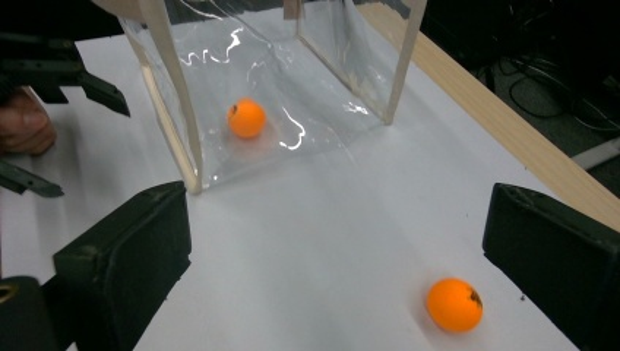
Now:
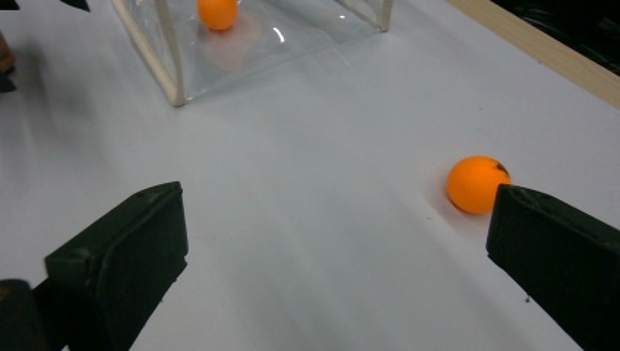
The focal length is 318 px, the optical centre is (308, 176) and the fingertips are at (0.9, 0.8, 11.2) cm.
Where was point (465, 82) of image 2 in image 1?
[456, 185]
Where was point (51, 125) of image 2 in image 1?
[83, 203]
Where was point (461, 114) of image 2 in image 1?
[448, 220]
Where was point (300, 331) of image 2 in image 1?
out of view
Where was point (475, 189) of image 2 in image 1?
[451, 313]
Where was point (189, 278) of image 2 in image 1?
out of view
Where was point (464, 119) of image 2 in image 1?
[451, 225]
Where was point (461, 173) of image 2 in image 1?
[440, 295]
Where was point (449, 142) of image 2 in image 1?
[435, 250]
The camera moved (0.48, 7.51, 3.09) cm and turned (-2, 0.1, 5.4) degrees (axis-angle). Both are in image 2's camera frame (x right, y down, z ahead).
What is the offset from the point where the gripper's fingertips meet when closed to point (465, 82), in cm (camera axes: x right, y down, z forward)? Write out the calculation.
In image 1: (456, 185)
Lens distortion: small
With the camera's turn undone = (456, 185) rotated by (2, -0.1, -5.4) degrees = (455, 160)
Disparity in y = 160 − 82 = 78 px
Pixels from centre = 160 − 176 = -16 px
Depth = (focal length × move down − pixels from centre × move ahead) / disparity = (318 × 7.51 − (-16) × 3.09) / 78 = (2388.18 − (-49.44)) / 78 = 2437.62 / 78 = 31.3 cm
Right of the camera ≈ 15.6 cm
Down from the camera ≈ -9.3 cm
From the fingertips = (right, down, depth) − fingertips = (15.6, -9.3, 31.3) − (0.9, 0.8, 11.2) = (14.7, -10.1, 20.1) cm
Is that point where the fingertips would close? no
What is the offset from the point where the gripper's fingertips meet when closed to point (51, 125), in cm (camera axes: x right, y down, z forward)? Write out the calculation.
In image 1: (83, 203)
Lens distortion: small
With the camera's turn undone = (83, 203) rotated by (2, -0.1, -5.4) degrees = (86, 213)
Disparity in y = 213 − 125 = 88 px
Pixels from centre = 213 − 176 = 37 px
Depth = (focal length × move down − pixels from centre × move ahead) / disparity = (318 × 7.51 − 37 × 3.09) / 88 = (2388.18 − 114.33) / 88 = 2273.85 / 88 = 25.8 cm
Right of the camera ≈ -21.0 cm
Down from the camera ≈ -4.2 cm
From the fingertips = (right, down, depth) − fingertips = (-21.0, -4.2, 25.8) − (0.9, 0.8, 11.2) = (-21.9, -5.0, 14.6) cm
Is that point where the fingertips would close? no
